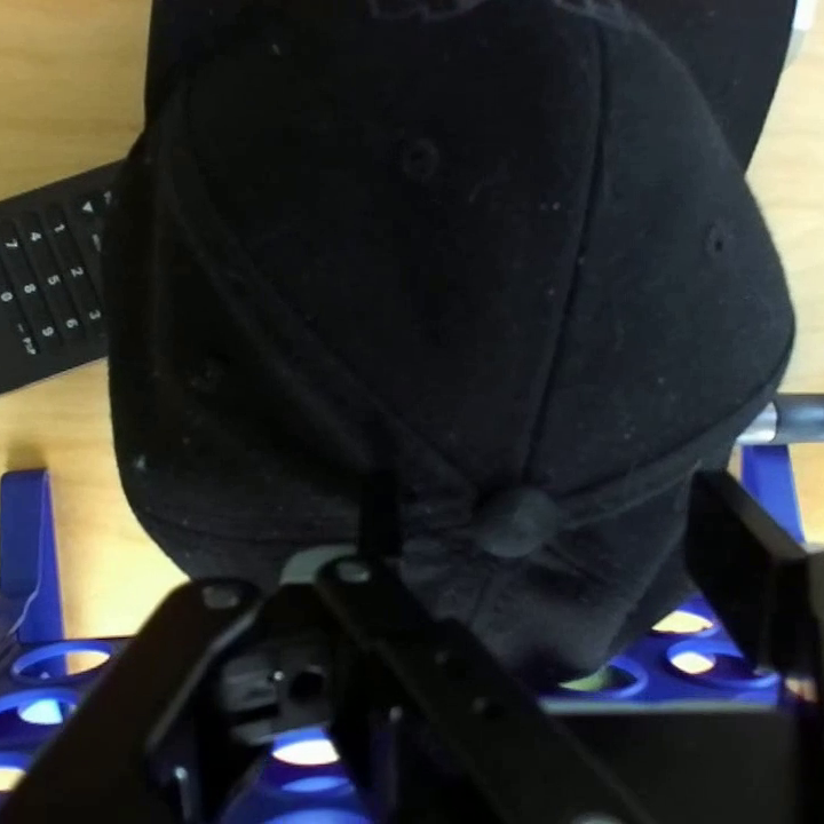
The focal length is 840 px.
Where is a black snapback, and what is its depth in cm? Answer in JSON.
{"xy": [445, 276], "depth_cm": 15.8}
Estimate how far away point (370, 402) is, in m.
0.158
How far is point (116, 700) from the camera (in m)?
0.094
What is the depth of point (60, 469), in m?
0.293
